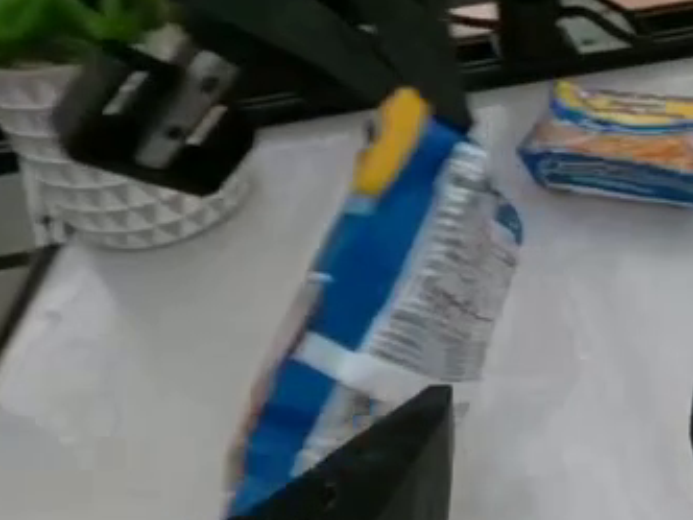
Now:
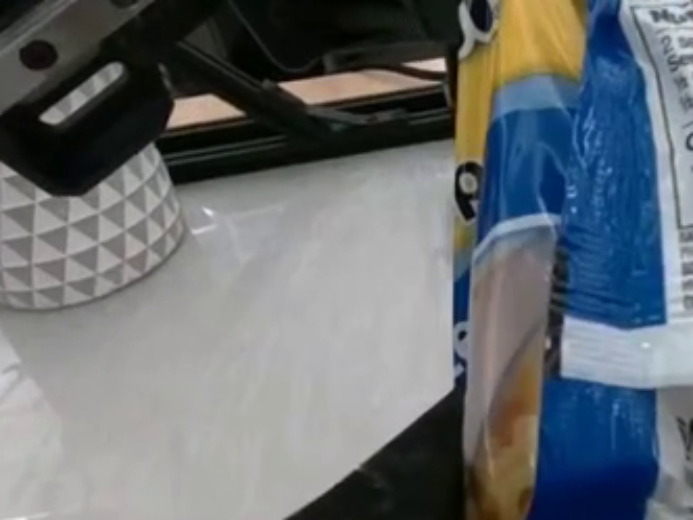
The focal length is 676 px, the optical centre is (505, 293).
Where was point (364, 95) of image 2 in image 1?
hidden
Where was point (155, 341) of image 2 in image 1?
[241, 279]
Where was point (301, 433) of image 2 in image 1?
hidden
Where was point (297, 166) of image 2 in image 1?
[354, 113]
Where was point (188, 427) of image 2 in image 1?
hidden
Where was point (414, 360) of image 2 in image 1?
hidden
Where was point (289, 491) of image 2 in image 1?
hidden
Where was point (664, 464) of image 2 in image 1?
moved
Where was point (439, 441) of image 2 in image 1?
on the gripper
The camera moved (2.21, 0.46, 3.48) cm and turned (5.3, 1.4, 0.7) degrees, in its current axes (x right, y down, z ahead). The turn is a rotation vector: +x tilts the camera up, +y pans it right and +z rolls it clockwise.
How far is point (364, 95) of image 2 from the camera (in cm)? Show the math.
In image 1: hidden, so can't triangulate
Estimated depth ~ 55.6 cm
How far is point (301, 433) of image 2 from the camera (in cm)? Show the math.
In image 1: hidden, so can't triangulate
Estimated depth ~ 30.7 cm
